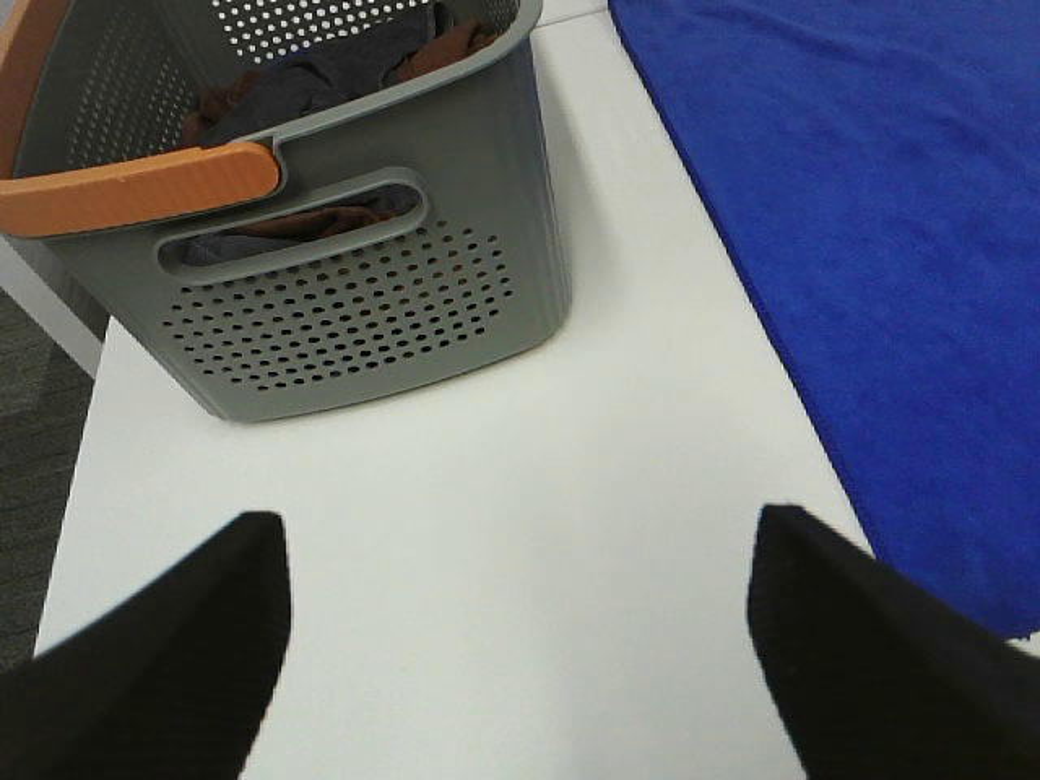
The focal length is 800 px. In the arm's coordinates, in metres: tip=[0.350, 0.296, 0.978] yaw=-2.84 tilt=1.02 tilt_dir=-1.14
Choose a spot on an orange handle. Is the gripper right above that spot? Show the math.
Orange handle: pixel (130, 189)
Going straight down, the gripper lands: below the picture
Gap right in the picture ≈ -0.165 m
Gap up in the picture ≈ 0.196 m
Picture right, in the arm's axes = (cos(yaw), sin(yaw)) = (cos(-2.84), sin(-2.84)) = (-0.955, -0.297)
Picture up, in the arm's axes = (-sin(yaw), cos(yaw)) = (0.297, -0.955)
Move = gap right * picture right + gap up * picture up = -0.165 * (-0.955, -0.297) + 0.196 * (0.297, -0.955) = (0.216, -0.138) m
Goal = tip + move = (0.350, 0.296) + (0.216, -0.138) = (0.566, 0.158) m
Distance to move = sqrt(0.216^2 + (-0.138)^2) = 0.256 m
Lined up (within 0.02 m)? 0.256 >= 0.02, so no
